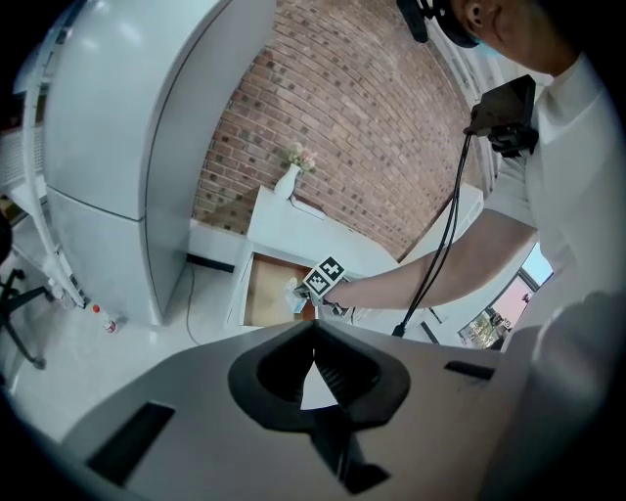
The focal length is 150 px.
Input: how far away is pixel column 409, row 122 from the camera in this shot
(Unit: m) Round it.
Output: 0.87 m
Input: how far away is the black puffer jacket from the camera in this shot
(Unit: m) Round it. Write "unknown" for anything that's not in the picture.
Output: unknown
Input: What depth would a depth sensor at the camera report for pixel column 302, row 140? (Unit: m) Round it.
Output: 0.80 m
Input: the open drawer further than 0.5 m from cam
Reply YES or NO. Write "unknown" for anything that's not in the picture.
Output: YES
